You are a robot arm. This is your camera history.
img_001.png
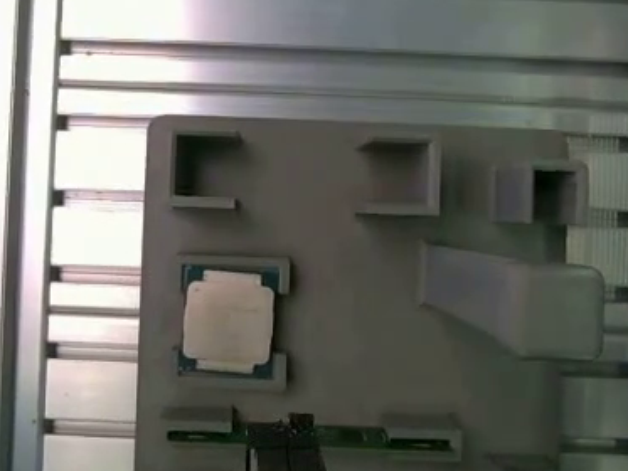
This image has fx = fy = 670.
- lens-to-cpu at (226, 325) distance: 0.327 metres
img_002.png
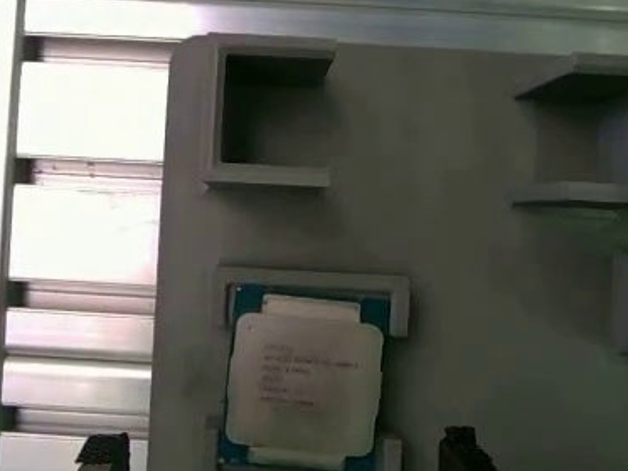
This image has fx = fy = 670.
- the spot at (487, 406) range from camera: 0.215 metres
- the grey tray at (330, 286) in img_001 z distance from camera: 0.346 metres
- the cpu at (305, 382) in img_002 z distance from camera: 0.194 metres
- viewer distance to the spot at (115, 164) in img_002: 0.209 metres
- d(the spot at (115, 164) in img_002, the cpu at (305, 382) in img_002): 0.090 metres
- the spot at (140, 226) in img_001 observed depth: 0.342 metres
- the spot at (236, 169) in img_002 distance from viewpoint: 0.166 metres
